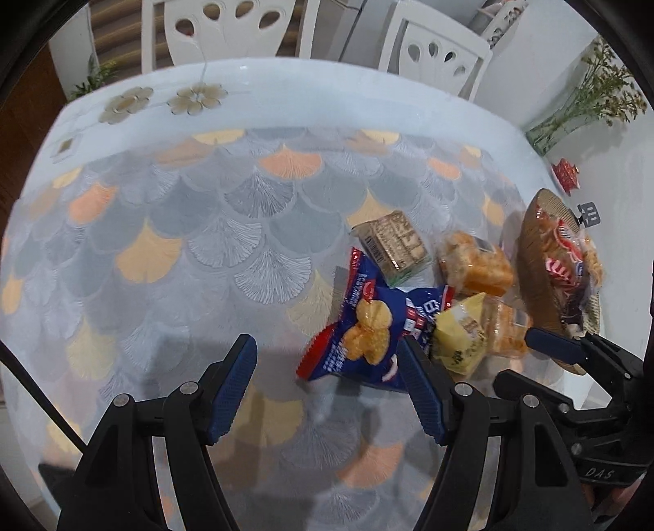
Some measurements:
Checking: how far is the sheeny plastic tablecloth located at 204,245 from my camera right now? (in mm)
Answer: Roughly 167 millimetres.
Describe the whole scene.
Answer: A white oval table is covered with a scale-patterned cloth in grey, white, yellow and orange. Several packaged snacks lie on it beside a woven basket holding more packets, and black gripper jaws with blue pads reach in from the bottom and right. White chairs with cut-out backs stand behind the table, and a plant is visible at the upper right.
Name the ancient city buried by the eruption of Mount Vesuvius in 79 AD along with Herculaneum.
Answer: Pompeii
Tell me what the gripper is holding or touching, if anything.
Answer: The gripper's jaws are open and don't appear to be holding anything.
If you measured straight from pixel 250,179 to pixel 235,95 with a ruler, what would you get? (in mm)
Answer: Roughly 156 millimetres.
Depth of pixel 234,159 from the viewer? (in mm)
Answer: Roughly 194 millimetres.
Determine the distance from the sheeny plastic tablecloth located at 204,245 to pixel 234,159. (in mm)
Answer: Roughly 85 millimetres.
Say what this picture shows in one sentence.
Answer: Black gripper jaws with blue pads reach over a table with a scale-patterned cover, where packaged snacks sit next to a woven basket.
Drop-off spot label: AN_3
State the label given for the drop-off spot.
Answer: The drop-off spot is labelled AN_3.
